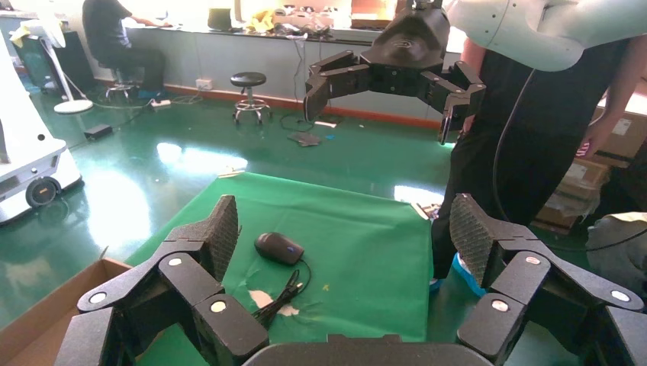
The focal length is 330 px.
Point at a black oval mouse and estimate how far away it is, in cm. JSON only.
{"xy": [279, 248], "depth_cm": 66.9}
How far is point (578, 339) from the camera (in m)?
0.096
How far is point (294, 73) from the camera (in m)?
3.437
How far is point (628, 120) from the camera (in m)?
1.539
